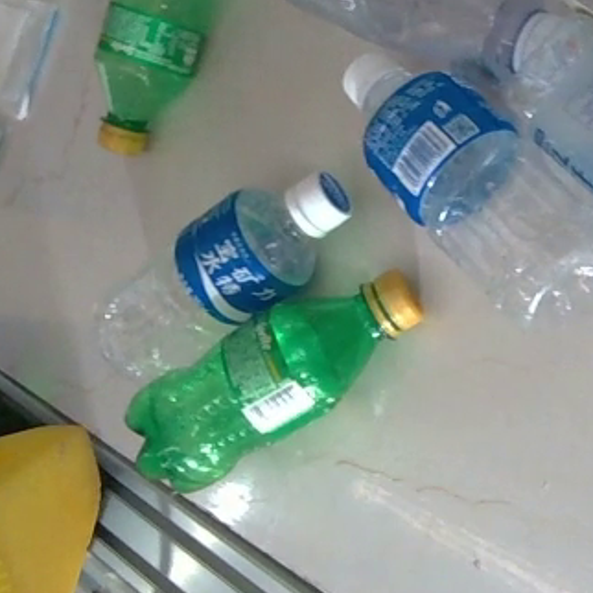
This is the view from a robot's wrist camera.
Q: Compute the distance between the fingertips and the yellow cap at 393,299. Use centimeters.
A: 25.7 centimetres
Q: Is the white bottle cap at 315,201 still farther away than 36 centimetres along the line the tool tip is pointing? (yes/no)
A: No
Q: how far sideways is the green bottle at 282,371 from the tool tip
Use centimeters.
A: Left 5.9 centimetres
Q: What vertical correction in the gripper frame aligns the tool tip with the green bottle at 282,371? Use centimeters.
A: Down 15.1 centimetres
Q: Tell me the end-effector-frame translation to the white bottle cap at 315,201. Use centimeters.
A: Left 4.6 centimetres / down 8.9 centimetres / forward 25.6 centimetres
